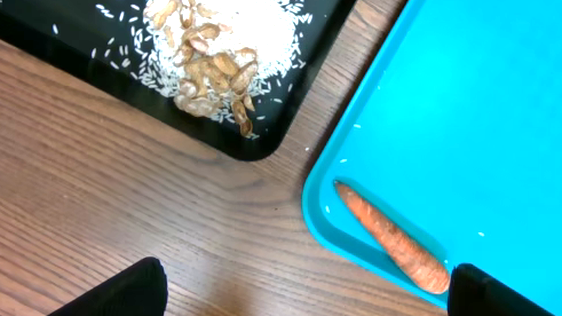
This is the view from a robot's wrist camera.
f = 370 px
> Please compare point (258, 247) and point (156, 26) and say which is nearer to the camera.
point (156, 26)
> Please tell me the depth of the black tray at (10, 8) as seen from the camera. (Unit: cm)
28.5 cm
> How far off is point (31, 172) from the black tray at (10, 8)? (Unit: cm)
12.5 cm
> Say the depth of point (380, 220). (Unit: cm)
29.3 cm
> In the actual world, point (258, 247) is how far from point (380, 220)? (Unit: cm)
10.6 cm
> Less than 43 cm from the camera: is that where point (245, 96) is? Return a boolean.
true
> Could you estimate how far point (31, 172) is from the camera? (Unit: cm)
31.4 cm
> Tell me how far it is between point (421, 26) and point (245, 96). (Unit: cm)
14.6 cm
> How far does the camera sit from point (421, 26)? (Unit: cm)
27.6 cm
